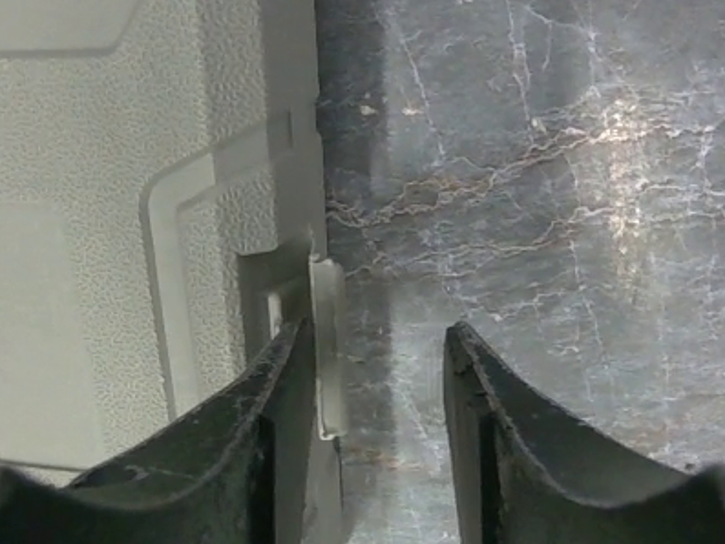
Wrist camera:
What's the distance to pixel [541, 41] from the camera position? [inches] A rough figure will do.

around 6 in

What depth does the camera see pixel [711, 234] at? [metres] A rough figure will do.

around 0.17 m

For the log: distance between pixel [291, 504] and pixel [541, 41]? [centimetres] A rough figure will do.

around 11 cm

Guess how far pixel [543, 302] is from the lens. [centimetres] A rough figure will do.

around 18 cm

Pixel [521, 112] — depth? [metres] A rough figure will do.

around 0.17 m

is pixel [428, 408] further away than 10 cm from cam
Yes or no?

yes

